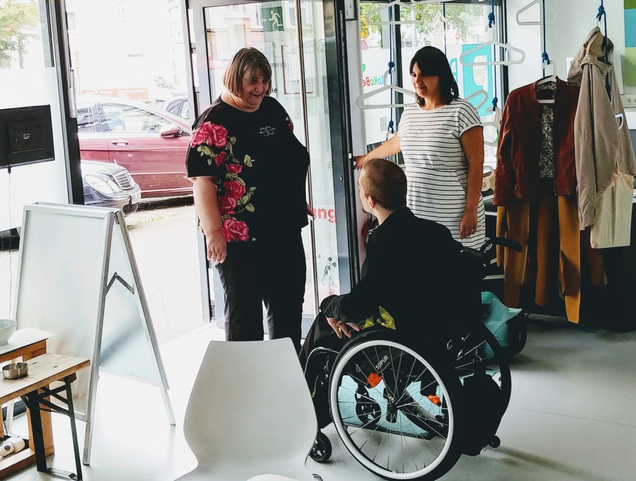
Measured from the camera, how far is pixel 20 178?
2881mm

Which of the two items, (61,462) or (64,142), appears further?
(64,142)

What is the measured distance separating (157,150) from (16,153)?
16.7ft

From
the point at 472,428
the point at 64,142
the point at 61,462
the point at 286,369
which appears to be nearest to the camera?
the point at 286,369

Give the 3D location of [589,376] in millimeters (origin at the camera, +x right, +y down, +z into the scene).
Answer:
(1155, 580, 3000)

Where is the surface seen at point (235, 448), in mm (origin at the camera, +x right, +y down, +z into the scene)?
(-209, 526, 1780)

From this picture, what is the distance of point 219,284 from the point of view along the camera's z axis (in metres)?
3.73

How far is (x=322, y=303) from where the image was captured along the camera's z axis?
89.3 inches

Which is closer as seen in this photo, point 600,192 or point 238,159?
point 238,159

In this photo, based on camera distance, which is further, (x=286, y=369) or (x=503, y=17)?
(x=503, y=17)

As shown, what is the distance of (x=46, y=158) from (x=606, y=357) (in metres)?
2.60

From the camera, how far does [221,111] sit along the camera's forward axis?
258cm

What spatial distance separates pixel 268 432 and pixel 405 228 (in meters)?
0.76

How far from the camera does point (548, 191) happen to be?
11.1 ft

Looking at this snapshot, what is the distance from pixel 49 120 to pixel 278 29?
1.21 m

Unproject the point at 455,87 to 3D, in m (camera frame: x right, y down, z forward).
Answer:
(0.57, -0.63, 2.91)

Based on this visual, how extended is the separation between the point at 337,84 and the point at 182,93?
18.1ft

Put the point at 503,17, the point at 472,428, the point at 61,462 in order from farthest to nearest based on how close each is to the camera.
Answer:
the point at 503,17 > the point at 61,462 > the point at 472,428

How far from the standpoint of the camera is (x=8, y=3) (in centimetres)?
277

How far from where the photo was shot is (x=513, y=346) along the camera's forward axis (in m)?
3.13

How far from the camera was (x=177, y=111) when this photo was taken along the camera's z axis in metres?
8.15

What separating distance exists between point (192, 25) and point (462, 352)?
2.28m

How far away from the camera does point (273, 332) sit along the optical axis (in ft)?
9.05
